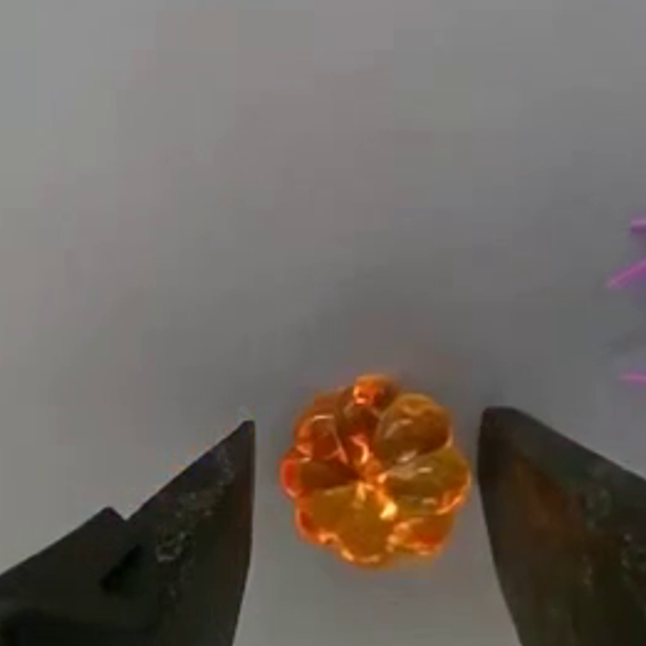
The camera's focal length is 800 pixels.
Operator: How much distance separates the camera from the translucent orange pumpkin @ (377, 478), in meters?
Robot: 0.099 meters
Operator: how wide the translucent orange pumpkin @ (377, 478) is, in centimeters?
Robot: 2.2 centimeters
